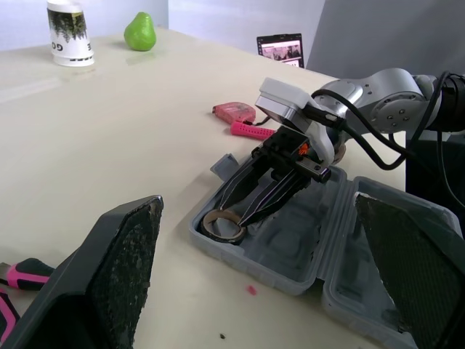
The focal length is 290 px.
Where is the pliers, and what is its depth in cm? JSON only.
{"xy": [30, 274], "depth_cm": 19.9}
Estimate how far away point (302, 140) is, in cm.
26.8
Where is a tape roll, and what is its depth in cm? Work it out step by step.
Location: (213, 214)
Endpoints: (201, 223), (246, 229)
Apparent size = sqrt((246 - 201)^2 + (229 - 223)^2) = 45 px
Actual size ≈ 4.1 cm
Distance from the camera = focal length * actual size / apparent size = 290 * 4.1 / 45 = 26.4 cm
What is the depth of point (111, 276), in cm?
6.3
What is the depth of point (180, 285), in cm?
22.6
